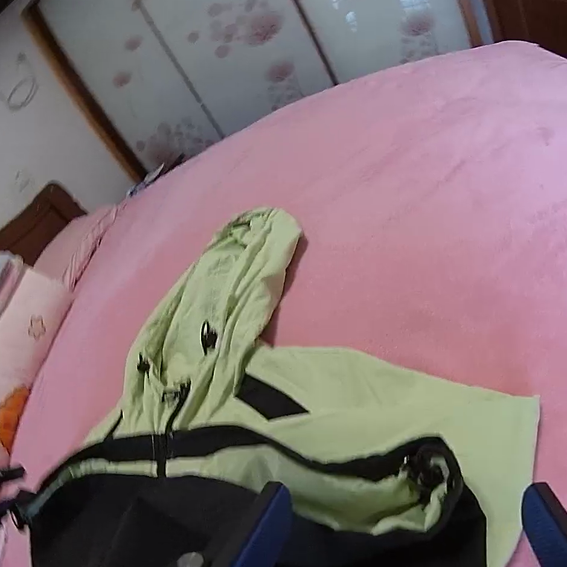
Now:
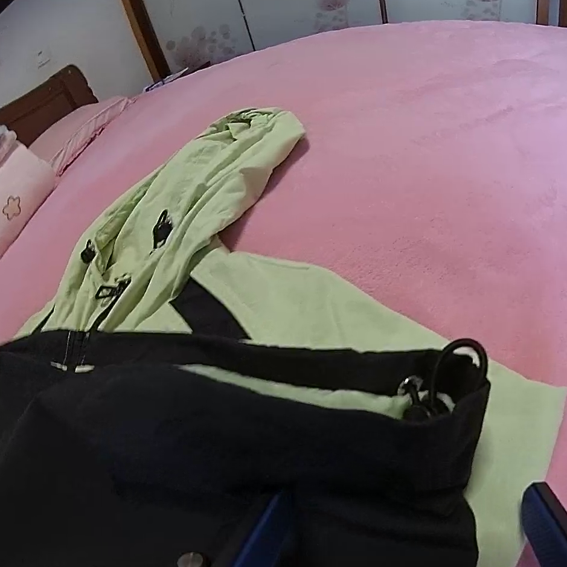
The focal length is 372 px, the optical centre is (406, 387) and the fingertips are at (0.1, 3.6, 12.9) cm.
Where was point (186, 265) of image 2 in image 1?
[240, 365]
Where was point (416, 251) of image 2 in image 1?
[413, 319]
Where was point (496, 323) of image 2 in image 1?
[482, 362]
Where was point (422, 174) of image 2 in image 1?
[404, 250]
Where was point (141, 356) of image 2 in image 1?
[223, 441]
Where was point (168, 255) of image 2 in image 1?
[222, 359]
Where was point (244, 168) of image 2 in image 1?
[264, 277]
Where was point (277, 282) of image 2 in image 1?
[317, 366]
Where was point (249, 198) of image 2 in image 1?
[273, 300]
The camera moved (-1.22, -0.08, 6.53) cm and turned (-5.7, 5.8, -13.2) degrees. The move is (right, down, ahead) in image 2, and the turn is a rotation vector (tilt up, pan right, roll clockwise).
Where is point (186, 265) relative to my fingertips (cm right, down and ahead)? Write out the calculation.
Same point in image 1: (240, 365)
Lens distortion: too large to triangulate
Depth by eye: about 19.9 cm
Right of the camera: about -14.1 cm
Down from the camera: about -7.8 cm
Offset = (right, down, depth) - fingertips = (-14.1, -7.8, 19.9) - (0.1, 3.6, 12.9) = (-14.2, -11.4, 7.0) cm
Would closing now pinch that exact spot? no
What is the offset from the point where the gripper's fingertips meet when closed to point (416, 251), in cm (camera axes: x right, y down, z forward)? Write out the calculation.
Same point in image 1: (413, 319)
Lens distortion: too large to triangulate
Depth by eye: about 19.7 cm
Right of the camera: about 0.6 cm
Down from the camera: about -7.6 cm
Offset = (right, down, depth) - fingertips = (0.6, -7.6, 19.7) - (0.1, 3.6, 12.9) = (0.5, -11.2, 6.8) cm
Would closing now pinch that exact spot? no
